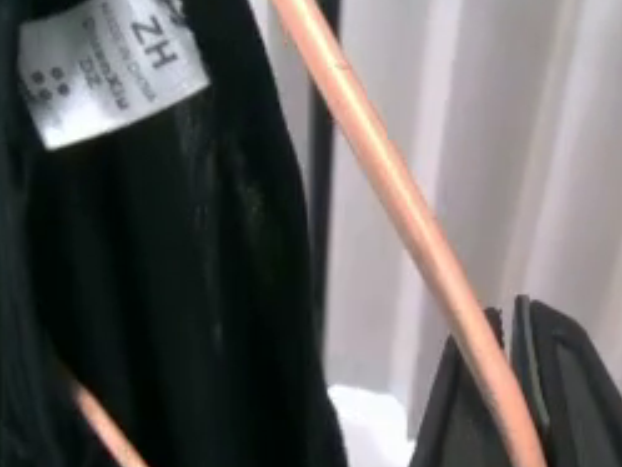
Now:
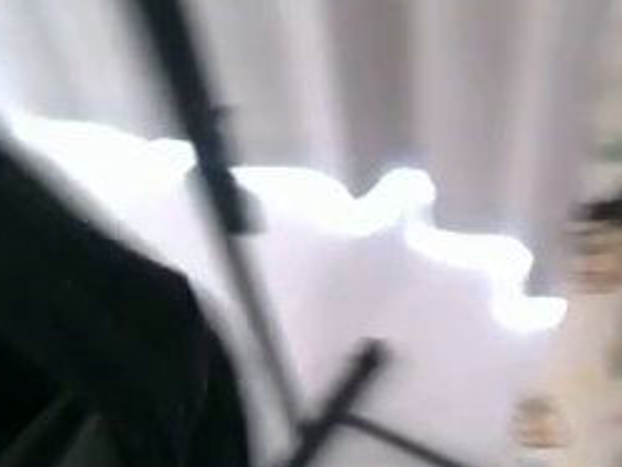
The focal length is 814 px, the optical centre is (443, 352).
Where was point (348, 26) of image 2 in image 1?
[429, 319]
